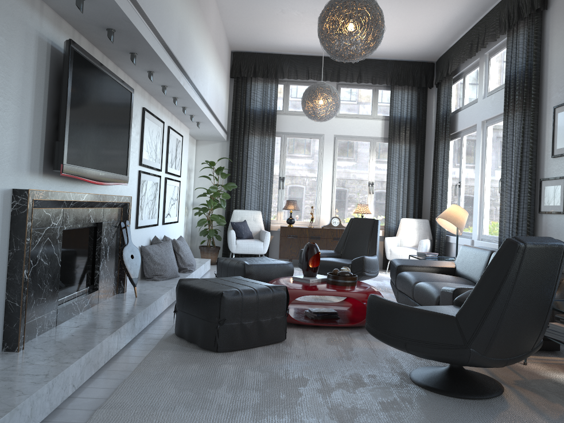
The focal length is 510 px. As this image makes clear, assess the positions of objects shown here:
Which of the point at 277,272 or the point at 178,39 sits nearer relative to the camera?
the point at 178,39

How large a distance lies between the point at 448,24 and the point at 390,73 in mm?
1617

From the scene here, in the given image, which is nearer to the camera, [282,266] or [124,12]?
[124,12]

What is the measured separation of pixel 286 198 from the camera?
807 centimetres

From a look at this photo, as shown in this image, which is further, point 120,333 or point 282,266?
point 282,266

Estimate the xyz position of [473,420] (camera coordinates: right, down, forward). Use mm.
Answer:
(837, 916, 2253)

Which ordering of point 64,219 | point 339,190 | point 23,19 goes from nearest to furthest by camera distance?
point 23,19 → point 64,219 → point 339,190

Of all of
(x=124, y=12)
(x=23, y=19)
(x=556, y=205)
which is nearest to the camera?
(x=23, y=19)

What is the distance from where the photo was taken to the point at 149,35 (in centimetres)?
319

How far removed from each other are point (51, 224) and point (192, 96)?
2381 mm

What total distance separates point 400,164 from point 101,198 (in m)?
5.49

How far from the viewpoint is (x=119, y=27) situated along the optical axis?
293 cm

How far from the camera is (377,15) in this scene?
3789 mm

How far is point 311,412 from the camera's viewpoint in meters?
2.26

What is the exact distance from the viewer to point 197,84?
506 cm

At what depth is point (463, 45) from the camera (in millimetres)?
6581

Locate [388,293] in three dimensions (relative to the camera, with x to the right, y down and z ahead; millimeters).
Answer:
(1174, 901, 5617)

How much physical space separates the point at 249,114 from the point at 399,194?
8.68 ft

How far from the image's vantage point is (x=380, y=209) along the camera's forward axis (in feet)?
26.5

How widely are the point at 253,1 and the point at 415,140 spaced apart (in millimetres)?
3449

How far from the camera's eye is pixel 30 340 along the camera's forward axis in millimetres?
2630

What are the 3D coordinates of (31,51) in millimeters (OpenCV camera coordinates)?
(-1241, -794, 2505)

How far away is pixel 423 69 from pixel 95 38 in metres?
5.92
